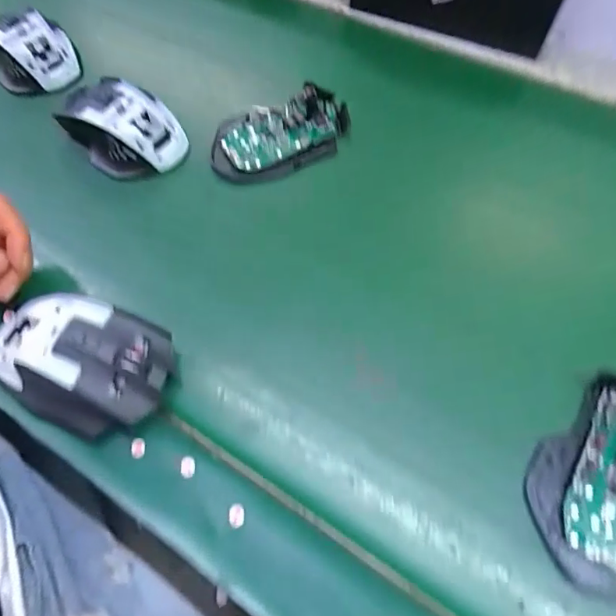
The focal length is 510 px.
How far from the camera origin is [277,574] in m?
0.275

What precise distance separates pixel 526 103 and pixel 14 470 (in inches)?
20.75

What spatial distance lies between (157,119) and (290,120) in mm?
106

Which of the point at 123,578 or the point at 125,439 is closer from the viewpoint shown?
the point at 125,439

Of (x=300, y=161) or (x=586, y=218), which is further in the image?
(x=586, y=218)

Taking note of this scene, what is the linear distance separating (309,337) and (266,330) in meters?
0.058

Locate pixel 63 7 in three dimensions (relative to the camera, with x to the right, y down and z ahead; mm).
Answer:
(-357, -440, 688)

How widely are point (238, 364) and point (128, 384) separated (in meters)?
0.415

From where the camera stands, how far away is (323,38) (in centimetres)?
48.3

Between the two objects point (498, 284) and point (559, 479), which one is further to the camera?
point (498, 284)

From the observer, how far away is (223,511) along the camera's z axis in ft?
0.945

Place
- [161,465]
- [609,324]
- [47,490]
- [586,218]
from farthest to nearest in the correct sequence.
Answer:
[609,324]
[586,218]
[47,490]
[161,465]

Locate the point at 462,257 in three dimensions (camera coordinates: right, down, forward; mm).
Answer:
(170, -58, 581)

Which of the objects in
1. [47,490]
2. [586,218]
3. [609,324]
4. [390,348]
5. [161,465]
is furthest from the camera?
[390,348]

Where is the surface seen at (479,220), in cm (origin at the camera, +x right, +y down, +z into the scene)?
(17.7, -9.3, 54.0)

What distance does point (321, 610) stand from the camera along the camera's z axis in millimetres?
271

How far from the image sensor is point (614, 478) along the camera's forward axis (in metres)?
0.293

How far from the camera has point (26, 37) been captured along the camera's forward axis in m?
0.416

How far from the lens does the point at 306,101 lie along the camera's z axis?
40.6 centimetres

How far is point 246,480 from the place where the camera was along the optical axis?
299mm

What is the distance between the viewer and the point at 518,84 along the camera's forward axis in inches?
16.74

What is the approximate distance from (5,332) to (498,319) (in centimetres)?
52.0

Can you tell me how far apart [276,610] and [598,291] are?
1.563ft
